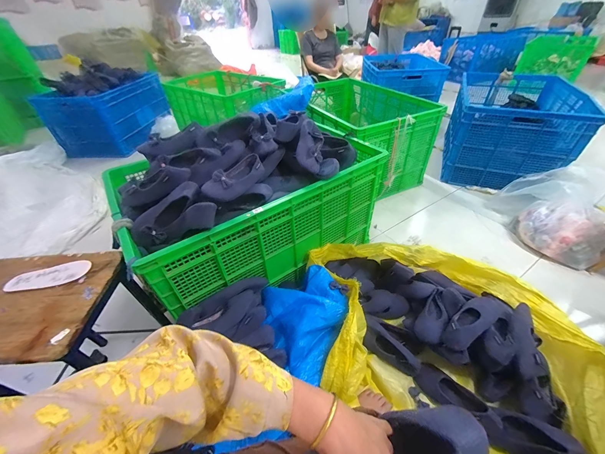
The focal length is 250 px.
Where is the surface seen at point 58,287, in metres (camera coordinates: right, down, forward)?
(-0.613, 0.151, 0.640)

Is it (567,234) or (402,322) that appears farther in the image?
(567,234)

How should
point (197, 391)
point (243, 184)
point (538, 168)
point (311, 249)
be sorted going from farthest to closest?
1. point (538, 168)
2. point (311, 249)
3. point (243, 184)
4. point (197, 391)

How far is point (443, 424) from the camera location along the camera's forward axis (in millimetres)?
309

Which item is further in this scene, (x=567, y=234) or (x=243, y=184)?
(x=567, y=234)

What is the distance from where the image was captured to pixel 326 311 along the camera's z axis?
881 mm

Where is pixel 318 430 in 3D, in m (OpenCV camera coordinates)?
(0.017, 0.222, 0.278)

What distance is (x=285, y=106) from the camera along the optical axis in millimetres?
1392

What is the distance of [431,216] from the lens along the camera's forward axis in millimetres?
1669

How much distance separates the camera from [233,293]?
2.905ft

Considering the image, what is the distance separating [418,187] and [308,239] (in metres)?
1.194

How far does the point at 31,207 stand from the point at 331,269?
2148 millimetres

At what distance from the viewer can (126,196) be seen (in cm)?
85.4

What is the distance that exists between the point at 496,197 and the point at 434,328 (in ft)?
3.769

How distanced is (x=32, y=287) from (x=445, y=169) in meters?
2.213

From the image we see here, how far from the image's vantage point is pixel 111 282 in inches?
26.24

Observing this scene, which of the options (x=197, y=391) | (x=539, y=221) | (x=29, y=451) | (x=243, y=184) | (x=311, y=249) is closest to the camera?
(x=29, y=451)

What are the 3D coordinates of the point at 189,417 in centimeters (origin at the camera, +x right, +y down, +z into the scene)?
(-11.6, 19.4, 26.0)

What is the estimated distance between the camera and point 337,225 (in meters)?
1.178

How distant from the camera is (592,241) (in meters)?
1.208

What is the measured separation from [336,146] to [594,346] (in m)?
1.098

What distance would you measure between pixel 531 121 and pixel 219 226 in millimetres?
1872

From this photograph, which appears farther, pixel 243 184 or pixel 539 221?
pixel 539 221
